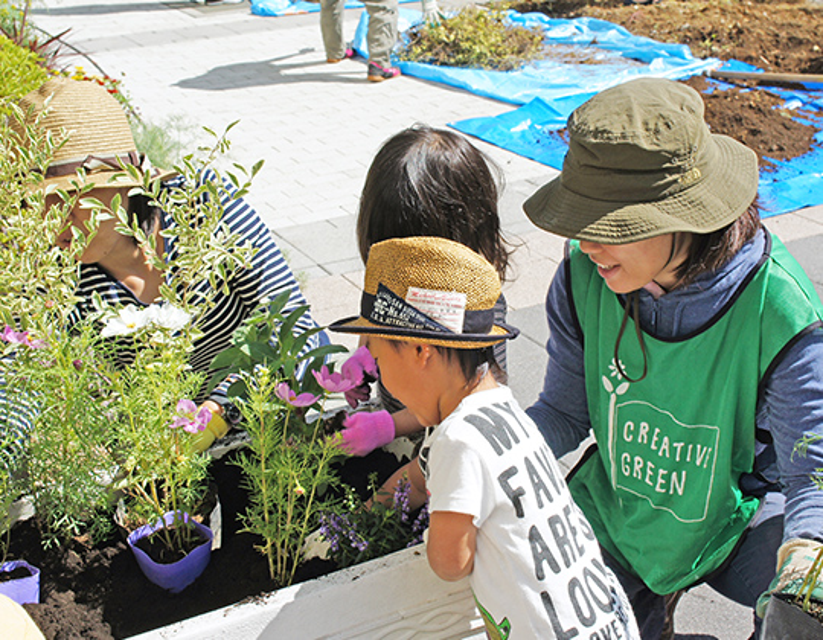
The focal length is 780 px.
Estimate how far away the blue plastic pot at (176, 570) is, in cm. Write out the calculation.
Endpoints: (140, 568), (211, 530)
Real size ≈ 14.9 cm
Size in pixels = √((211 − 140)² + (568 − 530)²) = 81 px
Distance = focal length × real size ÷ size in pixels = 780 × 14.9 ÷ 81 = 143.5 cm
